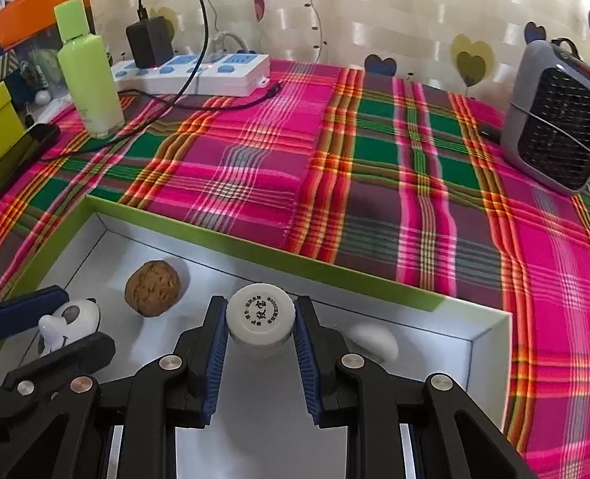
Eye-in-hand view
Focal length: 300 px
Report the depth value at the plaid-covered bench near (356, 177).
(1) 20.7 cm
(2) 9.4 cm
1
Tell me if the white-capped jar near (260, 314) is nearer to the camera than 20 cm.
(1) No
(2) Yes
2
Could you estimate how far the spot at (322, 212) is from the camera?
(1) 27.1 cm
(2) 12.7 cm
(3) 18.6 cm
3
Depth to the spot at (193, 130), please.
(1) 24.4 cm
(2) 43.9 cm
1
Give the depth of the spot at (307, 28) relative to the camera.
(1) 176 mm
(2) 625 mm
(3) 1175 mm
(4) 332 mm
4
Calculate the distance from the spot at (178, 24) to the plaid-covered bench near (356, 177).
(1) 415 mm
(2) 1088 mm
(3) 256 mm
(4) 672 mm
1
